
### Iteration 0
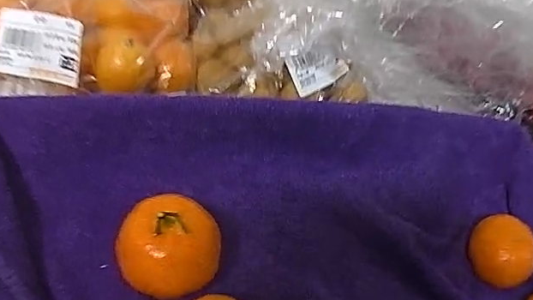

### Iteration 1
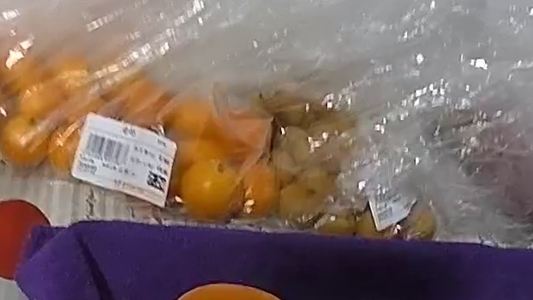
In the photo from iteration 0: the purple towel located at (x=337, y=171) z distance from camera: 28.3 centimetres
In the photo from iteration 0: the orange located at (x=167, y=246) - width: 4.3 centimetres
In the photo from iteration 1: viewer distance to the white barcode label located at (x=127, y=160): 27.9 centimetres
